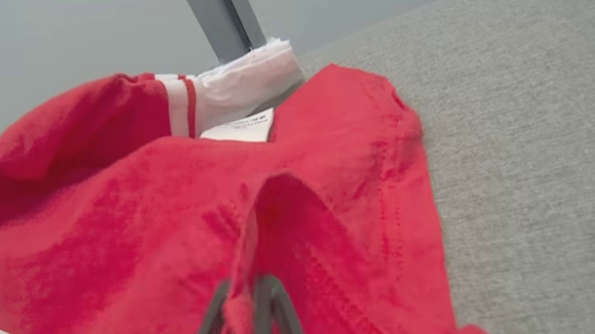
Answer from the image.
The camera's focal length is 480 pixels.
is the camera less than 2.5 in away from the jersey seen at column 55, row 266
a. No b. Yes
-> a. No
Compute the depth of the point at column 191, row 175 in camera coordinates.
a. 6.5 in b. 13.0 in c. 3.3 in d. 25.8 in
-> a. 6.5 in
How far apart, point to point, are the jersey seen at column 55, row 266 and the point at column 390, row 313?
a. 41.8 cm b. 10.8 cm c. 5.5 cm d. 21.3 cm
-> b. 10.8 cm
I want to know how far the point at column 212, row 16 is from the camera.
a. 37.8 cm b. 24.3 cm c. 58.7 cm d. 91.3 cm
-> c. 58.7 cm
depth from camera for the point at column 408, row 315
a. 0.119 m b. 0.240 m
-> a. 0.119 m
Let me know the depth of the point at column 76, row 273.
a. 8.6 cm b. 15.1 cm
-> b. 15.1 cm
